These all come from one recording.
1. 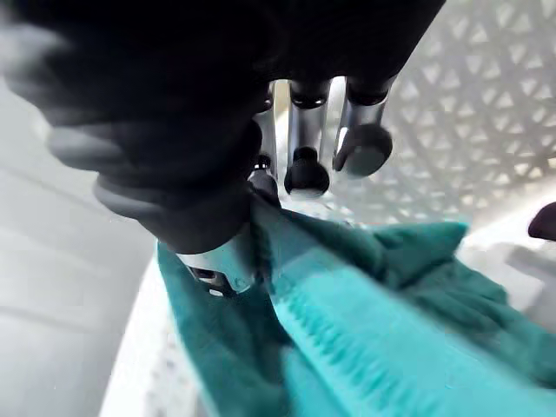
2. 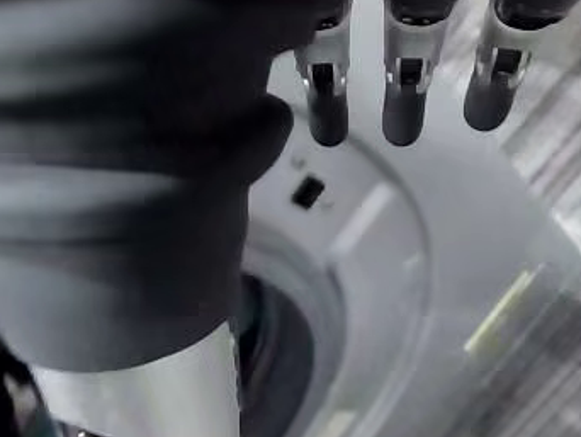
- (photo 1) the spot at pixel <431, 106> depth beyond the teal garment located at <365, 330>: 4.1 cm.
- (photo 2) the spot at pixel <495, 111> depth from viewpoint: 16.0 cm.
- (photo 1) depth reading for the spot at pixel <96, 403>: 16.1 cm.
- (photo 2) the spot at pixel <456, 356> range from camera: 45.5 cm.
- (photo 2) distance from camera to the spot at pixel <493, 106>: 15.8 cm.
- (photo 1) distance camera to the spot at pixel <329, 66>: 6.7 cm.
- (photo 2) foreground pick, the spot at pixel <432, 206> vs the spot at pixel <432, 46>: The spot at pixel <432, 46>.
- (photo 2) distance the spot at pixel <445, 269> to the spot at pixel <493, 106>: 20.7 cm.
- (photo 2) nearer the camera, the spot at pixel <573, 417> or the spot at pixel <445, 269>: The spot at pixel <445, 269>.
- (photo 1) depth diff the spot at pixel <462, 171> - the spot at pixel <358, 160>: 2.3 cm.
